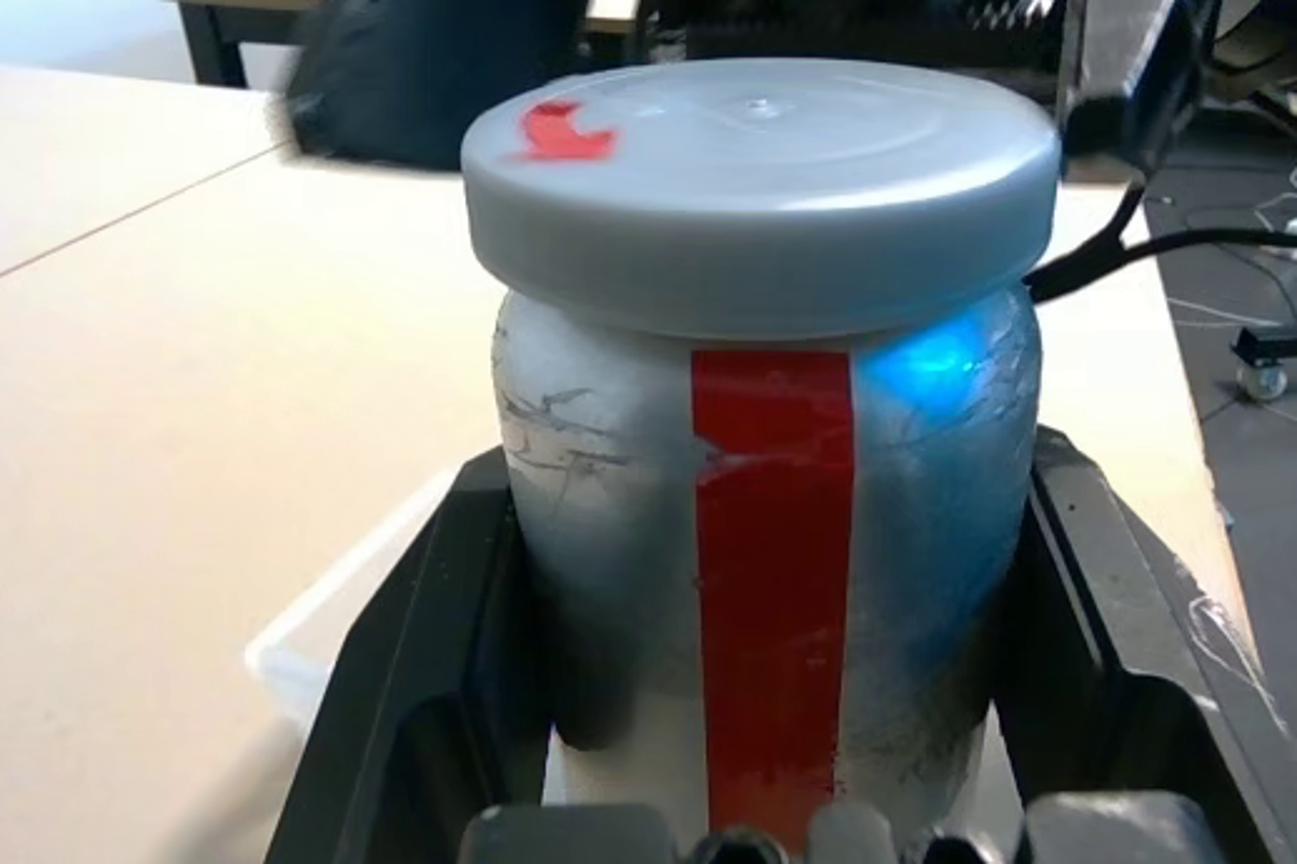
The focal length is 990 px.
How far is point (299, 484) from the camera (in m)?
0.370
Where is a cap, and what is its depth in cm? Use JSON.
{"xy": [704, 199], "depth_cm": 7.2}
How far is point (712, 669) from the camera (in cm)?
8.9
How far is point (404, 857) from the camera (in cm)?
7.5
